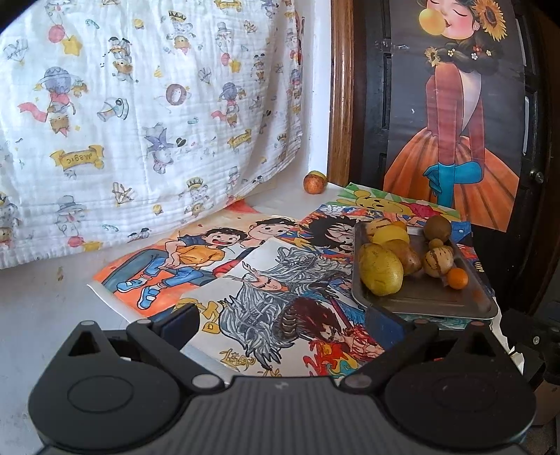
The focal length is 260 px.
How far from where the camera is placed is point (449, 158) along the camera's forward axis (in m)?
0.820

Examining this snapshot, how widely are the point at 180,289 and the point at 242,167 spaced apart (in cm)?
29.6

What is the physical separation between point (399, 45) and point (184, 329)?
114.2 centimetres

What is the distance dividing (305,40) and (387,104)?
0.413 metres

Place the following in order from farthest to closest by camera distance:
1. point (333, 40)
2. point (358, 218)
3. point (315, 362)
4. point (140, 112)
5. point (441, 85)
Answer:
1. point (441, 85)
2. point (333, 40)
3. point (358, 218)
4. point (140, 112)
5. point (315, 362)

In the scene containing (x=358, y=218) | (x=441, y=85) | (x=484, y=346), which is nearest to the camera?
(x=484, y=346)

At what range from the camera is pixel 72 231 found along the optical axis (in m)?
0.243

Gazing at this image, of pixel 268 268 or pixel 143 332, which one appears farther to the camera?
pixel 268 268

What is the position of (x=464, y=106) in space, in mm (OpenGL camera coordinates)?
(700, 516, -709)

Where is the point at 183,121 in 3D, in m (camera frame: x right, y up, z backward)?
(-0.150, 0.178, -0.340)

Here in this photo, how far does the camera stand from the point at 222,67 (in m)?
0.368

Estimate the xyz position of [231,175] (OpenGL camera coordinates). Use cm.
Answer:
(-9.7, 12.4, -47.9)

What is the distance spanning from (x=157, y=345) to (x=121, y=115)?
12.30 inches

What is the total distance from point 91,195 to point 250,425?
0.325 m

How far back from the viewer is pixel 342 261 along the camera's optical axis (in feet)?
1.274

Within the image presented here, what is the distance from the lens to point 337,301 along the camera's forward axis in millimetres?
283

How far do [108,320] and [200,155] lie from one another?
28.6 centimetres

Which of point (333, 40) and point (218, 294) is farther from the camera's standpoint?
point (333, 40)

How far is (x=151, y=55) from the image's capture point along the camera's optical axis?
0.256m

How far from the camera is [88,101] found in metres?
0.209

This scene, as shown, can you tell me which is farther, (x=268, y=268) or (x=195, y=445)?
(x=268, y=268)

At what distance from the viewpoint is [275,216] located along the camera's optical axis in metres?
0.565

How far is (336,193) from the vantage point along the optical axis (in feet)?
2.547
